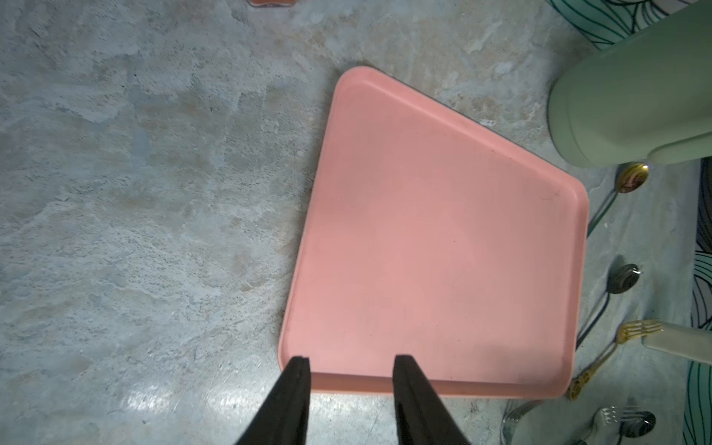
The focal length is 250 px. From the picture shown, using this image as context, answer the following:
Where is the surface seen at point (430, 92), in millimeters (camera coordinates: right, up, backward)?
(83, 130, -264)

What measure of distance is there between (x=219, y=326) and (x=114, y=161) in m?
0.13

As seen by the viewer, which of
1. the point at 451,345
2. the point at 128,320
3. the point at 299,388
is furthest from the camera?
the point at 451,345

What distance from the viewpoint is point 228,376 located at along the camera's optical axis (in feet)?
0.61

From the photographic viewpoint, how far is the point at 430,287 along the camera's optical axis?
25.4cm

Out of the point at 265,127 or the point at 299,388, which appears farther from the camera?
the point at 265,127

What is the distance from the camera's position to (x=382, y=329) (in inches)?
9.17

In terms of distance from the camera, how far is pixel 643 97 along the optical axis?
0.26 m

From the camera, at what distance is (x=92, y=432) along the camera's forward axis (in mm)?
159

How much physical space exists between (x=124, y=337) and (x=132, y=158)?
113mm

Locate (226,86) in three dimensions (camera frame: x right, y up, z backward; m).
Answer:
(-0.098, 0.100, -0.193)

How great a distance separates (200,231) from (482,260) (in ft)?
0.91

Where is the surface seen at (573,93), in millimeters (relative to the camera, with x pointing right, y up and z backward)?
(272, 150, -306)

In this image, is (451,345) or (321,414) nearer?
(321,414)

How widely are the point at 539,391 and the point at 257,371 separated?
332mm

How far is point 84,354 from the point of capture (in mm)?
159

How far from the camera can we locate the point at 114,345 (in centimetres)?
16.4

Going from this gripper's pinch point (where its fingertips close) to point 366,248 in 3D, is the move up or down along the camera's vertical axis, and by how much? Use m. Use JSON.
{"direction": "up", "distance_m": 0.030}

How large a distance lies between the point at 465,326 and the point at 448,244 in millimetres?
86

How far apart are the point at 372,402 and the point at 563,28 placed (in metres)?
0.52

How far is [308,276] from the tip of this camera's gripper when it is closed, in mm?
120

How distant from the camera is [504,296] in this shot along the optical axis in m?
0.29

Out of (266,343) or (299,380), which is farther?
(266,343)

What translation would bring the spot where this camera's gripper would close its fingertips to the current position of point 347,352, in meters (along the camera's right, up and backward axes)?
(-0.004, -0.056, -0.124)

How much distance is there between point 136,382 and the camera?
16.8 centimetres

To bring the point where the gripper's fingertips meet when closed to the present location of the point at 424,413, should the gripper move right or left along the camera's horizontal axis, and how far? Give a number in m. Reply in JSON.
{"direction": "right", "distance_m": 0.019}

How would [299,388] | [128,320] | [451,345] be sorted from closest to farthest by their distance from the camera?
[299,388], [128,320], [451,345]
